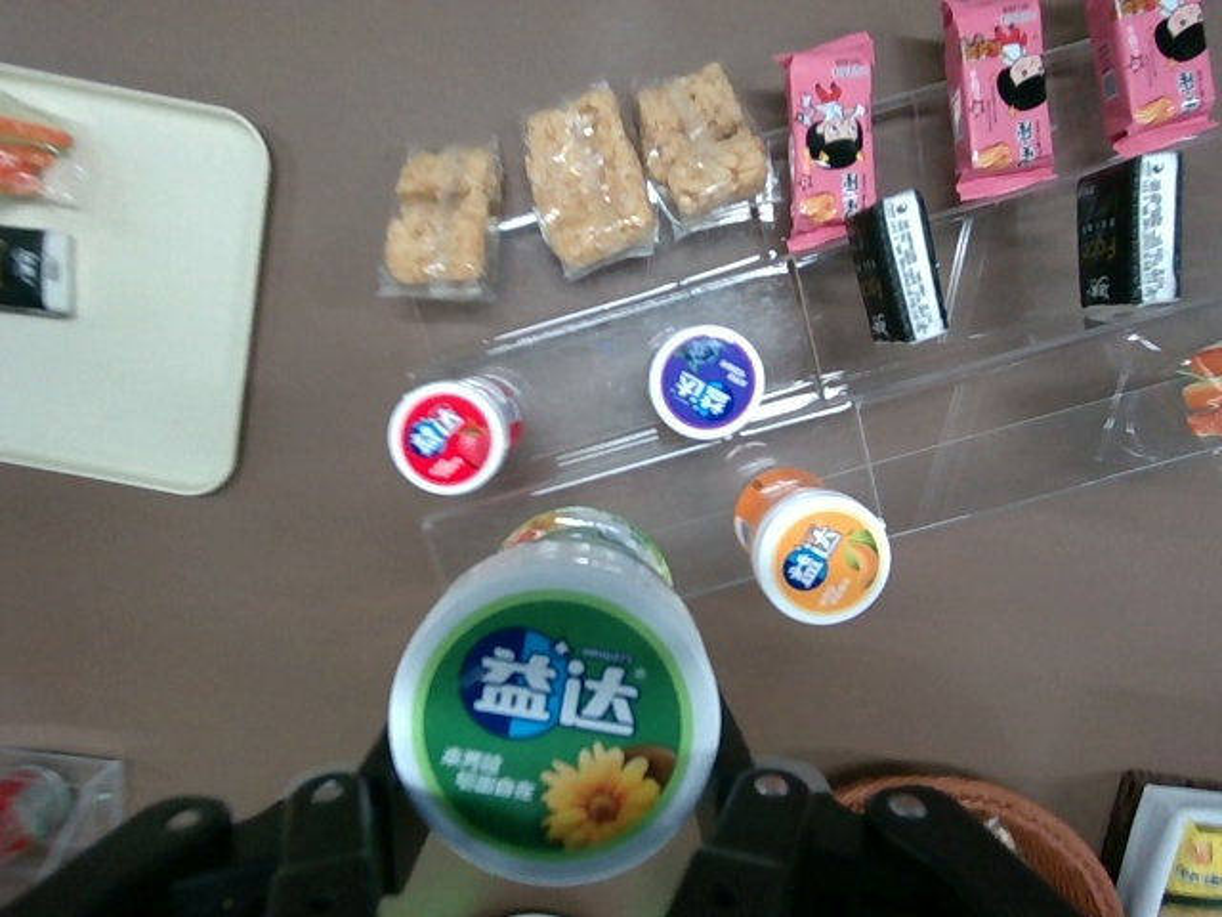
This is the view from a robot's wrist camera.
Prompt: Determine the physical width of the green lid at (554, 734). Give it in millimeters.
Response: I'd estimate 54 millimeters.

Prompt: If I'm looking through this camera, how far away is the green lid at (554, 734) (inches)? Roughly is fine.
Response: About 5 inches.

